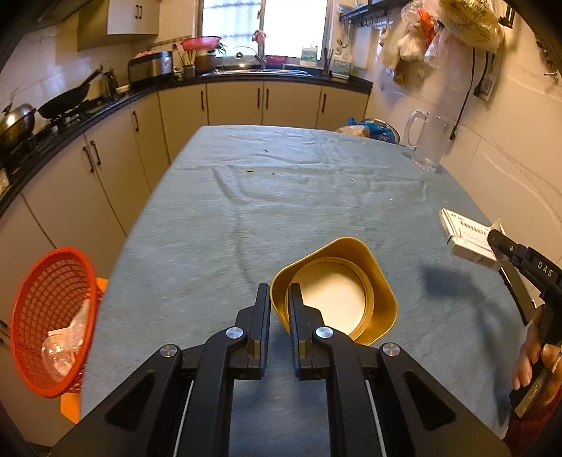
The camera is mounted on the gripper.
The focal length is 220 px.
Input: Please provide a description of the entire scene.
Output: The photo shows a kitchen with a large table covered in a grey-blue surface, on which a gold-coloured container with a pale interior sits near the black jaws of a gripper. A clear mug stands towards the far end of the table, and a second black gripper reaches in from the right beside a white, box-like object. Cream cabinets with a dark worktop line the walls, and an orange-red basket holding a plastic bag is at the left.
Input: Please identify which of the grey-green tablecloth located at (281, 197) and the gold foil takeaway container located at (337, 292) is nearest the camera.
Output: The gold foil takeaway container.
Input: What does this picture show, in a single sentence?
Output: The picture shows a kitchen in which black gripper jaws are positioned at a gold-coloured container on a large table, with cabinets and a sink in the background.
